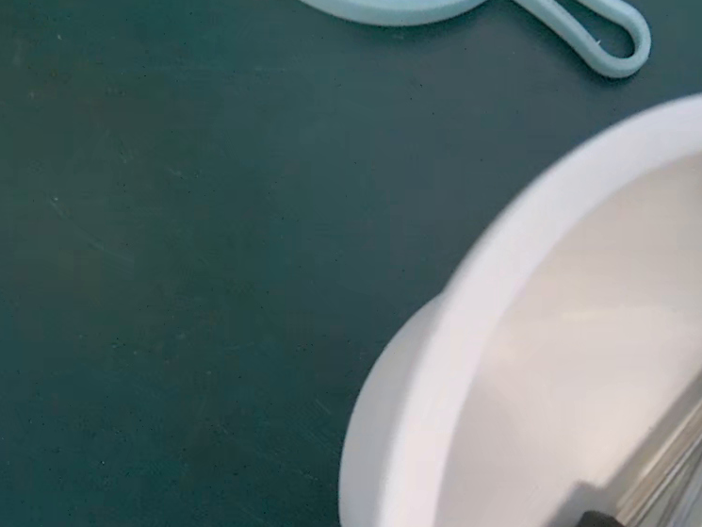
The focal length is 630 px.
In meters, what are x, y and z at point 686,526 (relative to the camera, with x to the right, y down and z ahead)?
(0.080, 0.058, 0.137)

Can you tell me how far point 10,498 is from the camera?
16.5 centimetres

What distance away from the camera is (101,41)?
211 mm

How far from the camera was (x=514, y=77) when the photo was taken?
0.710ft

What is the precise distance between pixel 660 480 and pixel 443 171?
0.352ft

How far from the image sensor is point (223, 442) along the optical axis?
173 millimetres

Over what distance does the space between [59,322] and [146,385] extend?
29mm

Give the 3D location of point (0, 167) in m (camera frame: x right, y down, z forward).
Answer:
(-0.099, -0.023, 0.196)

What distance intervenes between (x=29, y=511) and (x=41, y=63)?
12.2 cm

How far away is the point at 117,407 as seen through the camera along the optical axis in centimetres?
17.5

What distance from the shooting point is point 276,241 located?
19.3cm

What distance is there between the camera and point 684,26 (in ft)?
0.748

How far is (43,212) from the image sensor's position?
192mm

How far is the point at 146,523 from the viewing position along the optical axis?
0.165 meters

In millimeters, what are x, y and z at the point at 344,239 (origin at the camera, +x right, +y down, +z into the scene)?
(-1, -5, 194)

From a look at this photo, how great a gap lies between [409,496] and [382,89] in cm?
16.1

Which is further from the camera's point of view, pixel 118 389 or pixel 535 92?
pixel 535 92

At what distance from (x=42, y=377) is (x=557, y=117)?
17.2cm

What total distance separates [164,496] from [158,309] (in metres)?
0.049
